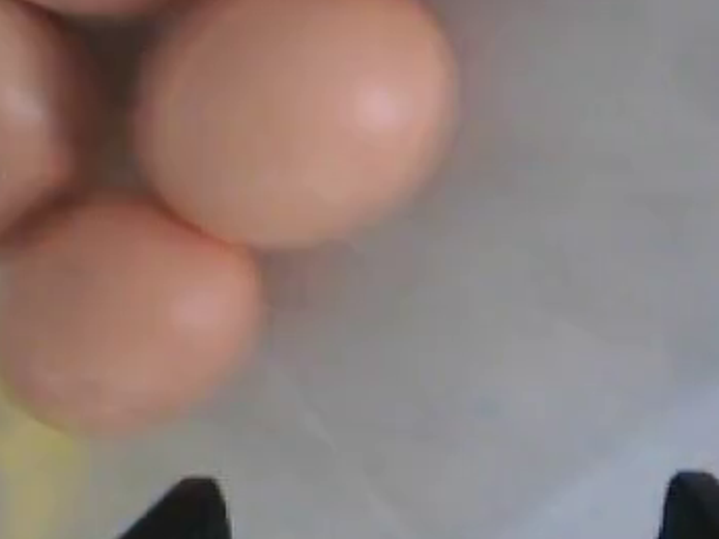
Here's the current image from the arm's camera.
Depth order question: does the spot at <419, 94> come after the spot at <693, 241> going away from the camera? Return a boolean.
False
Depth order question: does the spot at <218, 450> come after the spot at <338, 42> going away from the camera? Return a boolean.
True
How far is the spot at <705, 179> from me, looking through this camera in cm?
Approx. 18.8 centimetres
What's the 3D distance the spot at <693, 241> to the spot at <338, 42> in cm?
Approx. 7.8 centimetres
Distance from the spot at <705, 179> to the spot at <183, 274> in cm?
Approx. 9.9 centimetres
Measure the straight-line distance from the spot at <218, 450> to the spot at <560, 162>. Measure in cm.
Approx. 10.8 centimetres
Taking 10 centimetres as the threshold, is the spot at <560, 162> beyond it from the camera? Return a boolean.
True
